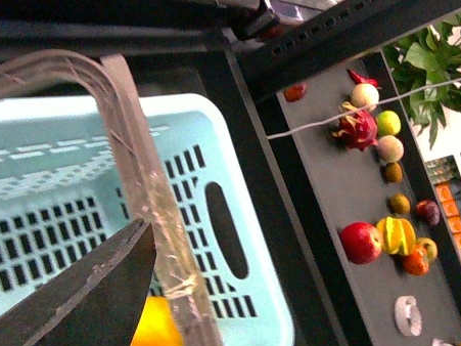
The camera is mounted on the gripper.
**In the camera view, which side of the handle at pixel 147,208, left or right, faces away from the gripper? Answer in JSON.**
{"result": "left"}

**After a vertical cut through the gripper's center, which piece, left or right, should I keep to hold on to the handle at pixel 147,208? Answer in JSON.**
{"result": "left"}

